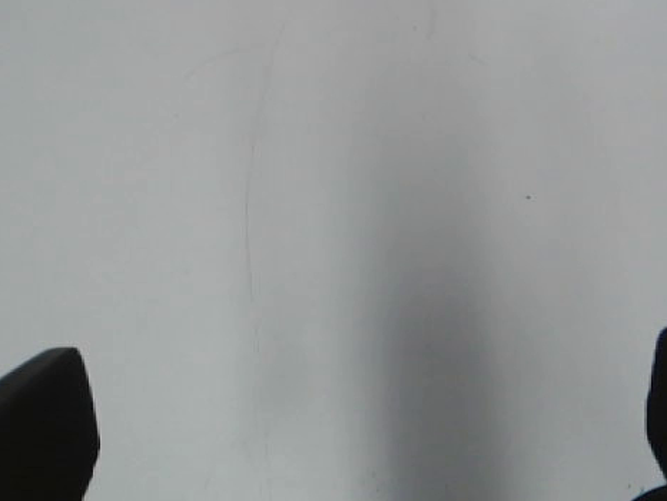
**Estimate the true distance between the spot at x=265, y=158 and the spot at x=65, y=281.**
~0.102m

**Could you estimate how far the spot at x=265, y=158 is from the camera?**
~0.324m

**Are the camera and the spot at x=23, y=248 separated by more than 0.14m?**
Yep

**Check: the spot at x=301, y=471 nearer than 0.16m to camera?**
Nope

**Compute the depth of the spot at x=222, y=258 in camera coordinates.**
~0.317m

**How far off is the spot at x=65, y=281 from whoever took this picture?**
~0.317m

